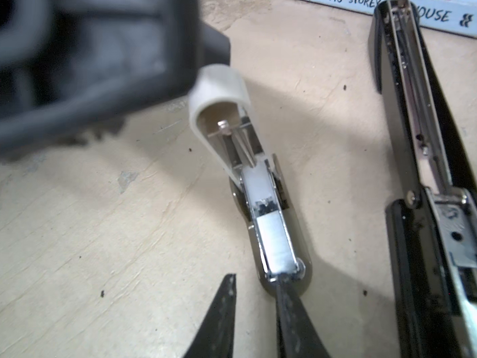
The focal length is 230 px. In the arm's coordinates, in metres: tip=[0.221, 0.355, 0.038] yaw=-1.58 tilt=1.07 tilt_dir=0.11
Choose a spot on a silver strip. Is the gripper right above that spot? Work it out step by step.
Silver strip: at (274, 240)
Going straight down, the gripper lands at: (264, 295)
Offset right in the image: about 0.009 m
Offset up in the image: about 0.020 m
Image right, in the arm's axes = (cos(yaw), sin(yaw)) = (cos(-1.58), sin(-1.58)) = (-0.009, -1.000)
Image up, in the arm's axes = (-sin(yaw), cos(yaw)) = (1.000, -0.009)
Move = offset right * image right + offset up * image up = 0.009 * (-0.009, -1.000) + 0.020 * (1.000, -0.009) = (0.020, -0.009) m
Target = tip + move = (0.221, 0.355) + (0.020, -0.009) = (0.241, 0.346) m
Length of the move = sqrt(0.020^2 + (-0.009)^2) = 0.022 m
Lined up (within 0.02 m)? 0.022 >= 0.02, so no
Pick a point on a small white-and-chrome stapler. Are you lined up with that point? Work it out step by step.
Small white-and-chrome stapler: at (265, 206)
Going straight down, the gripper lands at: (264, 295)
Offset right in the image: about 0.006 m
Offset up in the image: about 0.035 m
Image right, in the arm's axes = (cos(yaw), sin(yaw)) = (cos(-1.58), sin(-1.58)) = (-0.009, -1.000)
Image up, in the arm's axes = (-sin(yaw), cos(yaw)) = (1.000, -0.009)
Move = offset right * image right + offset up * image up = 0.006 * (-0.009, -1.000) + 0.035 * (1.000, -0.009) = (0.035, -0.006) m
Target = tip + move = (0.221, 0.355) + (0.035, -0.006) = (0.256, 0.349) m
Length of the move = sqrt(0.035^2 + (-0.006)^2) = 0.036 m
Lined up (within 0.02 m)? 0.036 >= 0.02, so no
